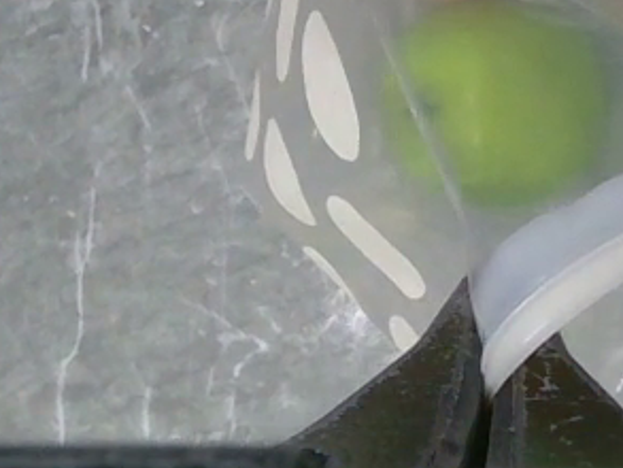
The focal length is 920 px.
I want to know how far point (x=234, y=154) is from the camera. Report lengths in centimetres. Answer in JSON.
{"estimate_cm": 41.6}
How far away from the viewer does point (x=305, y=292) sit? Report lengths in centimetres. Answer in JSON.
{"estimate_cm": 42.7}
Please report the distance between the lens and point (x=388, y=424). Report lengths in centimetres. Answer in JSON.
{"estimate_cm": 8.7}
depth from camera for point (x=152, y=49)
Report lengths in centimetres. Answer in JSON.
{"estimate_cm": 41.3}
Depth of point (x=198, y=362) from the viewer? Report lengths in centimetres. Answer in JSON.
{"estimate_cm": 45.9}
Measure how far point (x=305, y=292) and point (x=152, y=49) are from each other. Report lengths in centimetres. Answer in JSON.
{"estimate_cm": 12.3}
